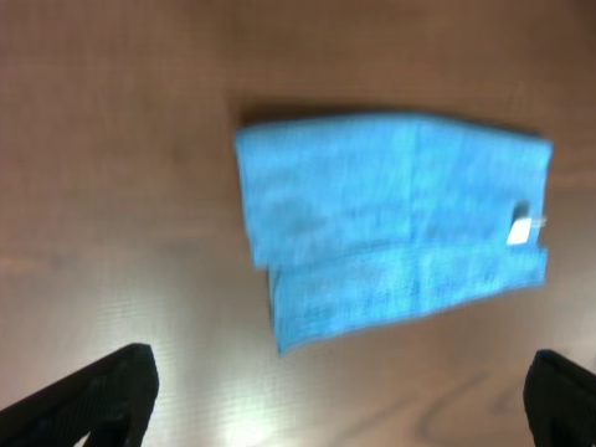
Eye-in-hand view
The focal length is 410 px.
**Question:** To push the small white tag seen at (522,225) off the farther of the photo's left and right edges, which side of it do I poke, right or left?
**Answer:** right

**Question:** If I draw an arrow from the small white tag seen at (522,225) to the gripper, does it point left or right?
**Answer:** left

